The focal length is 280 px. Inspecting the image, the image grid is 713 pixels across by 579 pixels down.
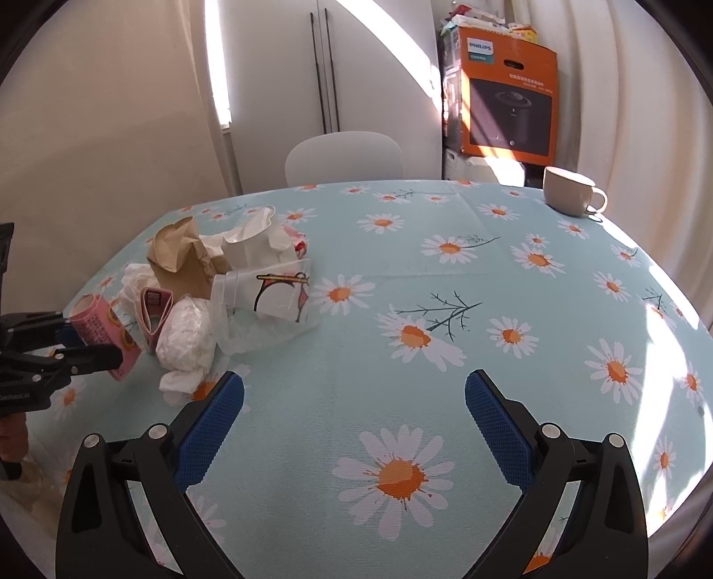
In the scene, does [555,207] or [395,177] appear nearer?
[555,207]

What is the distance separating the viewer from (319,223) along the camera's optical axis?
0.36 metres

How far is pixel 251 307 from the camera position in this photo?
16.5 centimetres

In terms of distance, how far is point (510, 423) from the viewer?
7.0 centimetres

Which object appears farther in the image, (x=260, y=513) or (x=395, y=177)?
(x=395, y=177)

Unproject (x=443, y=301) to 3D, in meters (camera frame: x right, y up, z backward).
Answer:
(0.075, -0.003, -0.214)

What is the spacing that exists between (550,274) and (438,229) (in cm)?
14.6

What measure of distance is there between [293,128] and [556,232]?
1.16 m

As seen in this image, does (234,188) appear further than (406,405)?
Yes

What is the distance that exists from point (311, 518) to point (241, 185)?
1.43m

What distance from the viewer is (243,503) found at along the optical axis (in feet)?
0.34

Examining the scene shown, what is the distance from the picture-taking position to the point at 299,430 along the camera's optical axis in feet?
0.46

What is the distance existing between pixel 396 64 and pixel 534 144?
2.182 feet

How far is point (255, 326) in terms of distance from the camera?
0.19 m

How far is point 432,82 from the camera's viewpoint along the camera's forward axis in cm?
88.3

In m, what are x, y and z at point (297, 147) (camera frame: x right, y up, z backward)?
(-0.178, 0.509, -0.817)

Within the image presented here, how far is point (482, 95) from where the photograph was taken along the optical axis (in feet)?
2.28

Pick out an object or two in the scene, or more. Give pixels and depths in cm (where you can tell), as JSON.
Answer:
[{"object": "orange box", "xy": [510, 98], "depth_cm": 67.3}, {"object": "white chair", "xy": [343, 156], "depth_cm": 81.2}, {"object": "pink cup", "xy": [100, 334]}, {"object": "table", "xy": [490, 276], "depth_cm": 23.4}, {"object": "white mug", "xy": [572, 191], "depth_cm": 31.6}]
